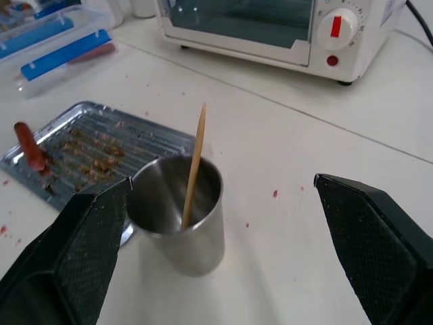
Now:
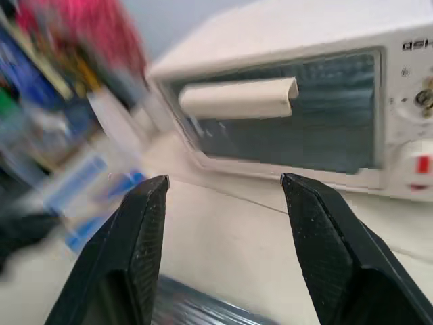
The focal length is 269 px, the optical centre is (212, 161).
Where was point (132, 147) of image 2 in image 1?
[103, 16]
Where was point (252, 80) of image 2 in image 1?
out of view
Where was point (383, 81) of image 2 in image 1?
out of view
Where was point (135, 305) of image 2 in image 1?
on the gripper
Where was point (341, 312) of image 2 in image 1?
on the gripper
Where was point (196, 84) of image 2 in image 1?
out of view
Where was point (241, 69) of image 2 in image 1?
out of view
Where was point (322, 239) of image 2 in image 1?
on the gripper
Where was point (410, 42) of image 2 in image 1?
out of view
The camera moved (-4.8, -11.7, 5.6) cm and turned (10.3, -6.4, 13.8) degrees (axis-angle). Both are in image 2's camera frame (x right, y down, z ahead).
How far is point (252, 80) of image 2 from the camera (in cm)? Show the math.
Match in image 1: out of view, so can't triangulate
Estimated depth ≈ 27.2 cm
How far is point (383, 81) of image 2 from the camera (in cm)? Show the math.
Match in image 1: out of view, so can't triangulate
Estimated depth ≈ 20.4 cm
